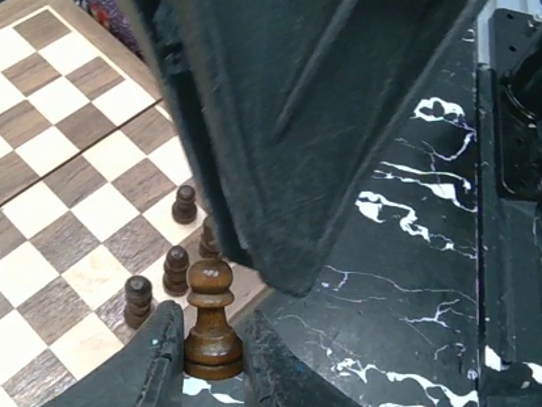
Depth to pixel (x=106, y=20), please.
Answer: approx. 413 mm
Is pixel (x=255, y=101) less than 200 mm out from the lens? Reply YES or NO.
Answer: YES
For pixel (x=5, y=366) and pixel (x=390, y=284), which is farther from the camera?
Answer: pixel (x=390, y=284)
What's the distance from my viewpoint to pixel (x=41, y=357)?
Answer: approx. 287 mm
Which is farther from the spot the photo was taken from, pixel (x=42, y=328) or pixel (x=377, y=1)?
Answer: pixel (x=42, y=328)
